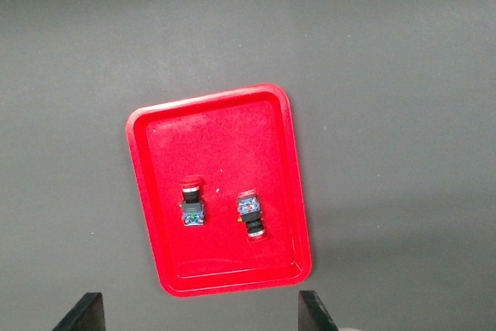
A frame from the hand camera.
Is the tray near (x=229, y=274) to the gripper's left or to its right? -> Right
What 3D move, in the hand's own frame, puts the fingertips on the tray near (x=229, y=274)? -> Right 0.021 metres, then down 0.131 metres, then forward 0.423 metres
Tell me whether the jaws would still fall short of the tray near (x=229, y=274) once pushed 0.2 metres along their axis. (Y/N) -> Y
